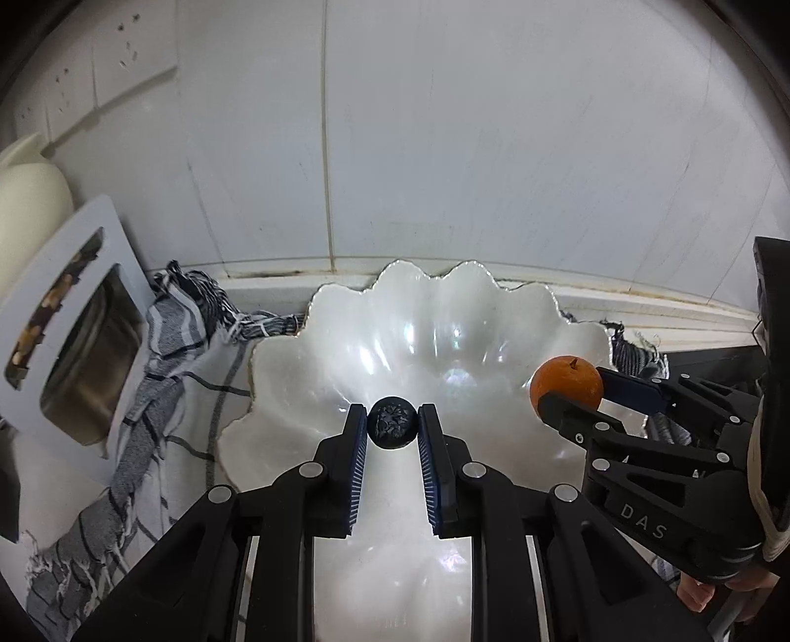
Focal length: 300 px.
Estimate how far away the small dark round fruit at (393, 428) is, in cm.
11.9
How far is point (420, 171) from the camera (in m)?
0.194
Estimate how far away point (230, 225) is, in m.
0.215
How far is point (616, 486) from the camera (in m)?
0.070
